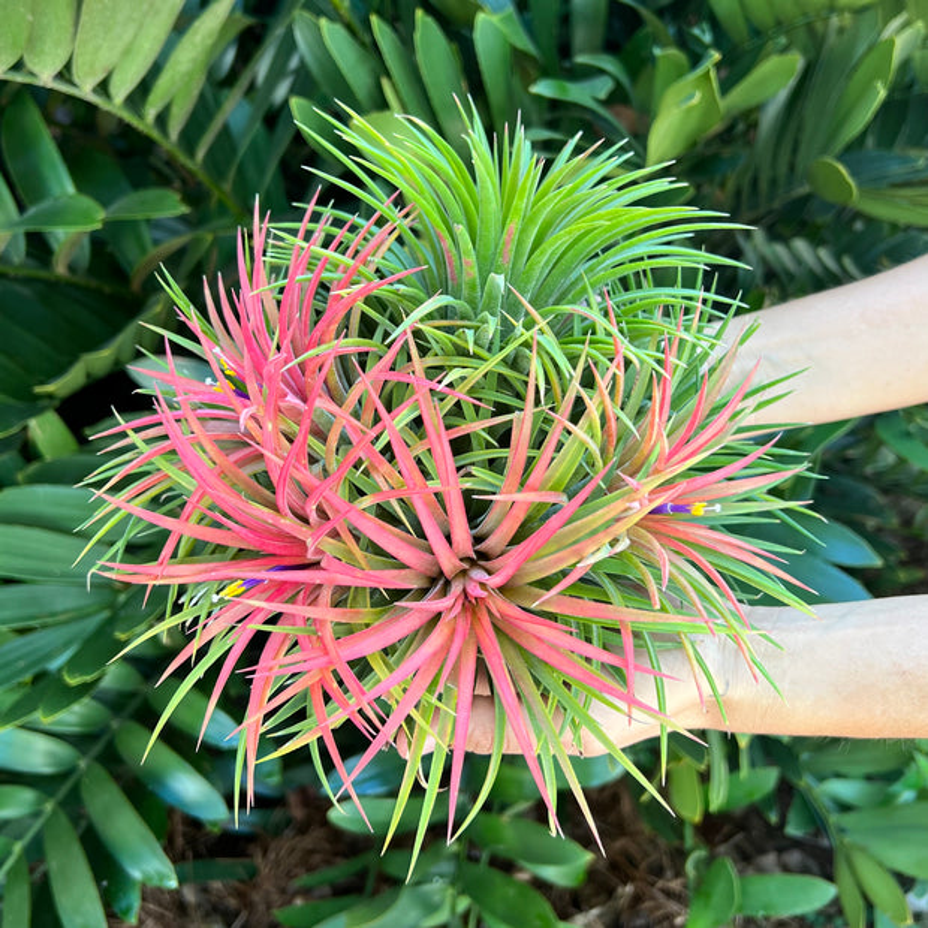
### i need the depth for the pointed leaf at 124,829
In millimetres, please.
838

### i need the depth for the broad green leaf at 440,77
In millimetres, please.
848

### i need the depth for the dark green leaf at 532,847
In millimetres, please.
913

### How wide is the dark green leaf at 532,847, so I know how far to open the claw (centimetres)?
3.4

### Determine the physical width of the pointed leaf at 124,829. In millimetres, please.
31

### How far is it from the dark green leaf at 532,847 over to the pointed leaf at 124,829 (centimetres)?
29.6

